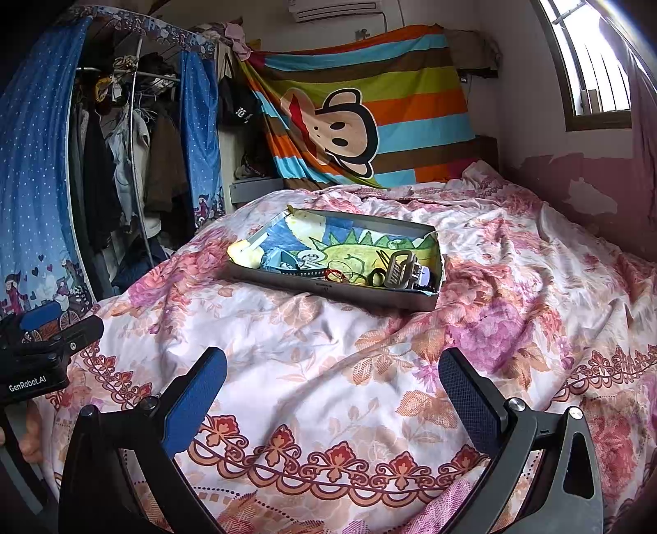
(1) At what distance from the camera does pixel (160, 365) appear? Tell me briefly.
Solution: The z-distance from the camera to pixel (160, 365) is 24.2 centimeters.
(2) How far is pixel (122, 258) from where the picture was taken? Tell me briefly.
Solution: In camera coordinates, pixel (122, 258) has a depth of 109.5 centimeters.
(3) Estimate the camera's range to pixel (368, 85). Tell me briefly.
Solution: The picture puts pixel (368, 85) at a depth of 136.2 centimeters.
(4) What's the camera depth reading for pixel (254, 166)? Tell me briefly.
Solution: Pixel (254, 166) lies at roughly 149.4 centimeters from the camera.
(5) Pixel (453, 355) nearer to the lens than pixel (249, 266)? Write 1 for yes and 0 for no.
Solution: 1
